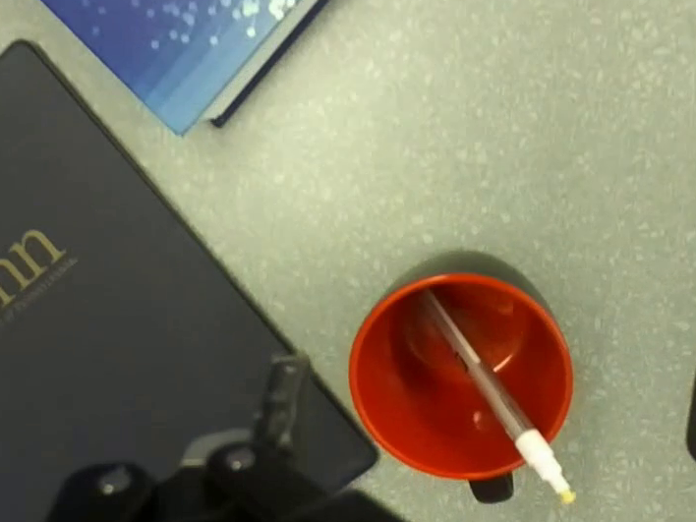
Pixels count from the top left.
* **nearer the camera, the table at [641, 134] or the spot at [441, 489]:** table at [641, 134]
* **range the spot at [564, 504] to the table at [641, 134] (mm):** 196
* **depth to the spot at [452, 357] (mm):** 361
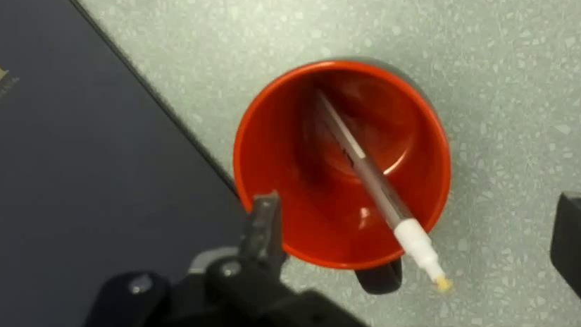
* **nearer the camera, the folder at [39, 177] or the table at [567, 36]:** table
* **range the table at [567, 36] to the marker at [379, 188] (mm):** 128
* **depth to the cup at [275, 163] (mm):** 247
